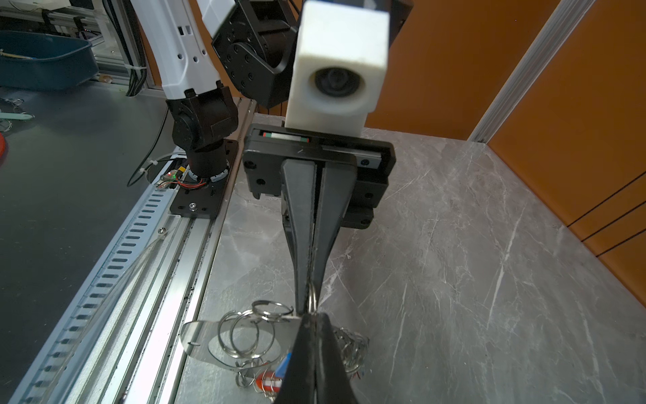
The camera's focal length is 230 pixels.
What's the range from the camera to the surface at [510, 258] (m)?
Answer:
0.406 m
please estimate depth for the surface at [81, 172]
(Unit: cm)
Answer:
37.6 cm
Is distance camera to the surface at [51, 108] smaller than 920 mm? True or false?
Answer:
true
